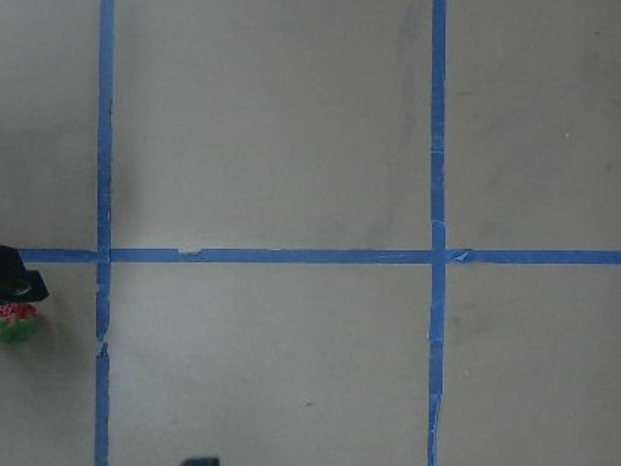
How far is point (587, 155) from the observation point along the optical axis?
0.490 metres

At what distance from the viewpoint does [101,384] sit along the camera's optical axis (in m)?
0.525

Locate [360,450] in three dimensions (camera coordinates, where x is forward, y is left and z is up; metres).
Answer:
(0.510, -0.037, -0.159)

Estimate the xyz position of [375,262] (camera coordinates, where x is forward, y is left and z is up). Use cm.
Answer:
(50.5, -4.8, -2.2)

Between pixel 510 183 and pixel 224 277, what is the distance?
219 millimetres

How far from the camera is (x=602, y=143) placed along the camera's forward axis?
0.488 metres

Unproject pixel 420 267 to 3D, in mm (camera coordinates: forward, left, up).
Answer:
(502, -80, -25)

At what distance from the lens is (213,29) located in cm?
51.0

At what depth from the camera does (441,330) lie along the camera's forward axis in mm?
503

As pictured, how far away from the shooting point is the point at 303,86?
19.92 inches

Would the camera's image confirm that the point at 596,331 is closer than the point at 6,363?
Yes

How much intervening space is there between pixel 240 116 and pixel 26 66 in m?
0.160

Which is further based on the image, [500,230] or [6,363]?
[6,363]

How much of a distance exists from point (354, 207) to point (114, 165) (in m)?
0.177

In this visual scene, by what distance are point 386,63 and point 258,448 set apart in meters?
0.296

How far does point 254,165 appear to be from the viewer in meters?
0.511

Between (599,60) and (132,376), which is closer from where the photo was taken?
(599,60)

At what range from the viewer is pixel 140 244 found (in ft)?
1.704

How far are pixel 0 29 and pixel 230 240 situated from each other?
0.742 ft

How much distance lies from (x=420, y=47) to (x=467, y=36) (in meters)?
0.035

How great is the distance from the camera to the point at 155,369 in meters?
0.521
